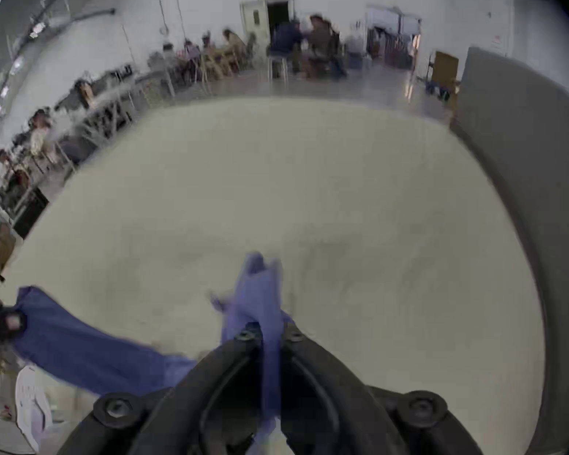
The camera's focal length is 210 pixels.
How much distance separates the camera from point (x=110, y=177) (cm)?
61.2 centimetres
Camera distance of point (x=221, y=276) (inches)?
14.2 inches
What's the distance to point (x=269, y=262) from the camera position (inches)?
14.9 inches
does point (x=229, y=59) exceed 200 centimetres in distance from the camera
yes
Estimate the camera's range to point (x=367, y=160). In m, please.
0.573 metres
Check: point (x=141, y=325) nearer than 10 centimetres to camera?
no
